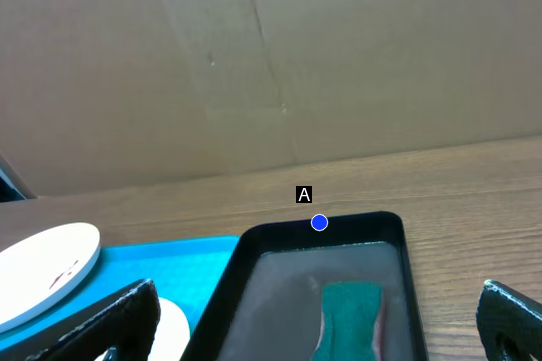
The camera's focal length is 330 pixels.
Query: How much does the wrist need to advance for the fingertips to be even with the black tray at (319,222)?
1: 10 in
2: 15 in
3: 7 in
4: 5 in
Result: 1
